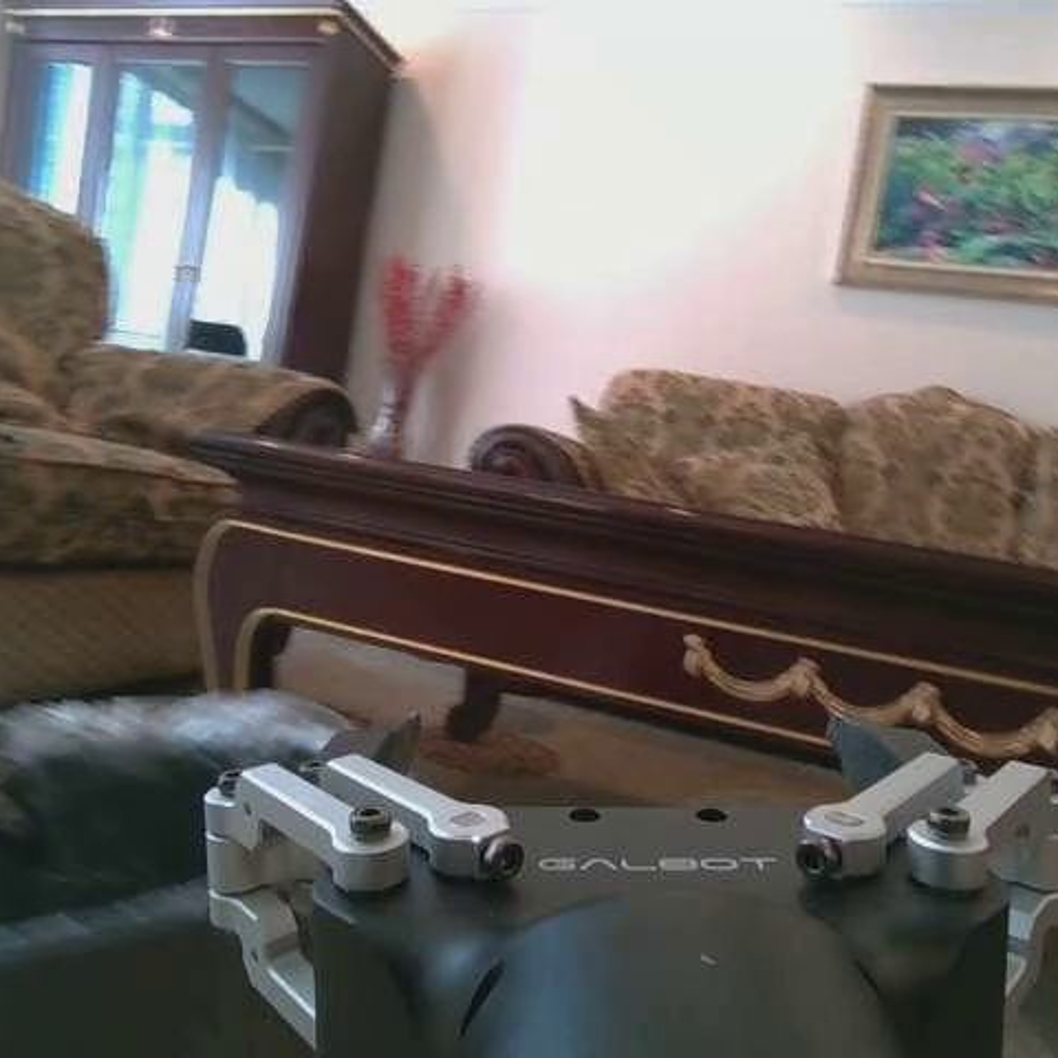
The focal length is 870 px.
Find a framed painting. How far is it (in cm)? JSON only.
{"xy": [986, 192], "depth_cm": 269.3}
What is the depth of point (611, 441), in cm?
228.8
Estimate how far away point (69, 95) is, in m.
3.35
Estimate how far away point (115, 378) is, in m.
1.87
